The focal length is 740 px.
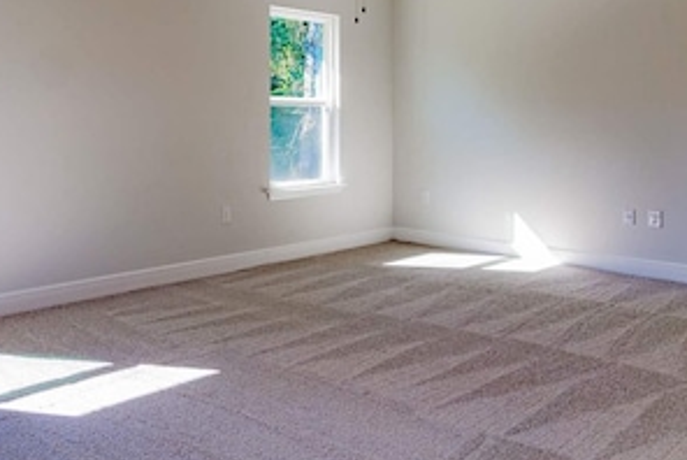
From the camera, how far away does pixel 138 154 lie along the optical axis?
490cm

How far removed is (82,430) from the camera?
110 inches

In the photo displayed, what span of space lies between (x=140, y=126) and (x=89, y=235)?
0.83 metres

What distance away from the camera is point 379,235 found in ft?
23.5

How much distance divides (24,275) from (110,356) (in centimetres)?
110

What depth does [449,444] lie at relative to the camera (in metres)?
2.90

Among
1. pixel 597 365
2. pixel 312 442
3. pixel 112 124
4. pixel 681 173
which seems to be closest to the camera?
pixel 312 442

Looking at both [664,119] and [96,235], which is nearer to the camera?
[96,235]

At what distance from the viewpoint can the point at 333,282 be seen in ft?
17.8

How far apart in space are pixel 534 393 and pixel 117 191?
2841mm

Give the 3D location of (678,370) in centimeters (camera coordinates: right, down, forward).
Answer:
(155, 64, 389)

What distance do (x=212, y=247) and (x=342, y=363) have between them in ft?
6.93

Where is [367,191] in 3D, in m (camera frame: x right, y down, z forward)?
(0.20, -0.37, 7.02)

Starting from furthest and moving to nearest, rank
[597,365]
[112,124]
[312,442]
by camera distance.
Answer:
[112,124]
[597,365]
[312,442]

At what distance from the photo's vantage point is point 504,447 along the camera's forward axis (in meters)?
2.91

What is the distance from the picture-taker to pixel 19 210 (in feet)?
13.9

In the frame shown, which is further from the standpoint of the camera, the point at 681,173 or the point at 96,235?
the point at 681,173

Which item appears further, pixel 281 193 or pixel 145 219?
pixel 281 193

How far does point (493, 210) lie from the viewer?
672 centimetres

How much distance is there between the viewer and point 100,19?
451 cm

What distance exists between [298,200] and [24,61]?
2.71 m

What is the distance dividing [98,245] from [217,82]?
5.03 ft

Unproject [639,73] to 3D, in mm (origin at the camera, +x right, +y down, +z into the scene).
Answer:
(2169, -1199, 5850)
